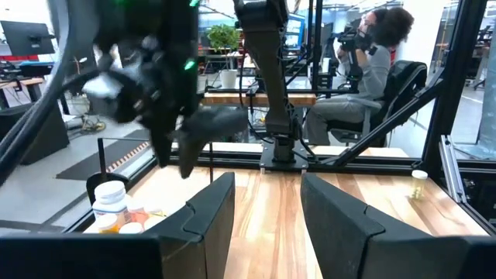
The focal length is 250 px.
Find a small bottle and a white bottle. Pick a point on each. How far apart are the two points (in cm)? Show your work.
Small bottle: pixel (105, 222), depth ≈ 33.9 cm
White bottle: pixel (109, 204), depth ≈ 36.1 cm
Gap across the image ≈ 2.0 cm
Depth gap = 36.1 − 33.9 = 2.2 cm
Distance = √(gap across the image² + depth gap²) = √(2.0² + 2.2²) = 3.0 cm
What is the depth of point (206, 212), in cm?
6.8
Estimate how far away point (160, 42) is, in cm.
20.0
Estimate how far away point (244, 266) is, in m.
0.39
